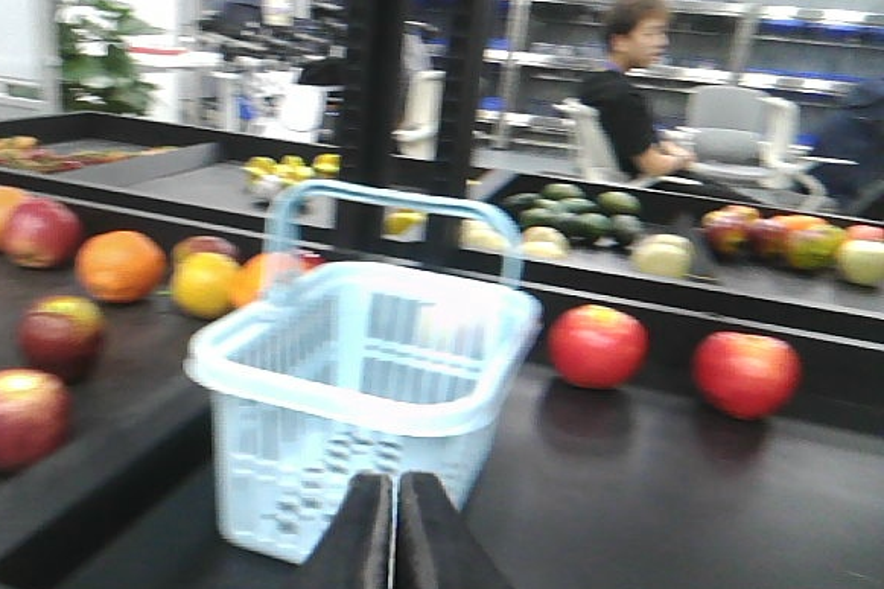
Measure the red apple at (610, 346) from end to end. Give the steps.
Physical size ≈ 10.9 cm
Edge pixels: (548, 346), (647, 346)
Size in pixels = 647 - 548 = 99 px
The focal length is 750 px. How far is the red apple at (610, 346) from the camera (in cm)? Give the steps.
Distance = focal length * physical size / size in pixels = 750 * 10.9 / 99 = 82.6 cm
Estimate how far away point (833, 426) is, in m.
0.83
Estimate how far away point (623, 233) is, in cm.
144.7
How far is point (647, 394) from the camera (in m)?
0.86
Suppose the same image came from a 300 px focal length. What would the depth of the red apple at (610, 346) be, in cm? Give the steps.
Distance = focal length * physical size / size in pixels = 300 * 10.9 / 99 = 33.0 cm
